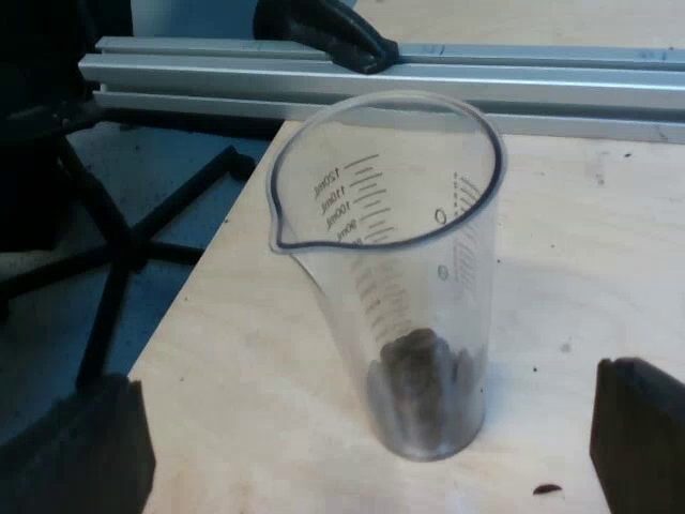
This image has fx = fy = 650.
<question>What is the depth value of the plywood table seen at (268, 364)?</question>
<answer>24.5 centimeters</answer>
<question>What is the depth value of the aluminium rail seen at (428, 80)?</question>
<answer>30.2 centimeters</answer>
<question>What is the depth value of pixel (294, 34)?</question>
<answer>33.4 centimeters</answer>
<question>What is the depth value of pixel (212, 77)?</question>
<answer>34.1 centimeters</answer>
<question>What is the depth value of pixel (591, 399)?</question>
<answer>21.6 centimeters</answer>
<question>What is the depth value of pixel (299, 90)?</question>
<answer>32.8 centimeters</answer>
